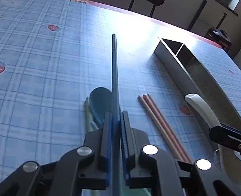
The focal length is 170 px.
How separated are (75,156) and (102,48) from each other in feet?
0.948

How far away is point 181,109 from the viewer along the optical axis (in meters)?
0.306

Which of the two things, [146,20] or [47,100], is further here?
[146,20]

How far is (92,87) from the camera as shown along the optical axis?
26.0 centimetres

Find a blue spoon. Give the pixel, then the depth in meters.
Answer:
[100,97], 0.227 meters

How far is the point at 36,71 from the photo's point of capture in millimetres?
235

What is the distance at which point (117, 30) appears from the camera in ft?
1.355

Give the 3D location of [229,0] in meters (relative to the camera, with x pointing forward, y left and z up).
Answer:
(1.395, -1.227, 1.019)

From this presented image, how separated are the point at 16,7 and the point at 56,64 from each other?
0.231 metres

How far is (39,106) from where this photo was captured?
20.3 centimetres

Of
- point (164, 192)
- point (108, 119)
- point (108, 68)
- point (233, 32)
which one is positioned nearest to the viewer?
point (164, 192)

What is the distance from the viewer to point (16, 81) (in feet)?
0.687

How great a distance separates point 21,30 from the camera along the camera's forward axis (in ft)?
0.910

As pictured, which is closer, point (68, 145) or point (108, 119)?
point (108, 119)

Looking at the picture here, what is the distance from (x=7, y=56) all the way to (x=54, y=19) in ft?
0.538

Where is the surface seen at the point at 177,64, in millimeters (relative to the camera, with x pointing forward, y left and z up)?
(334, -118, 66)

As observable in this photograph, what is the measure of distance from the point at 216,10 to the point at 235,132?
170.2 cm

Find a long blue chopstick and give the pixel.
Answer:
(114, 68)

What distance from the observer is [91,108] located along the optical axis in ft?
0.729
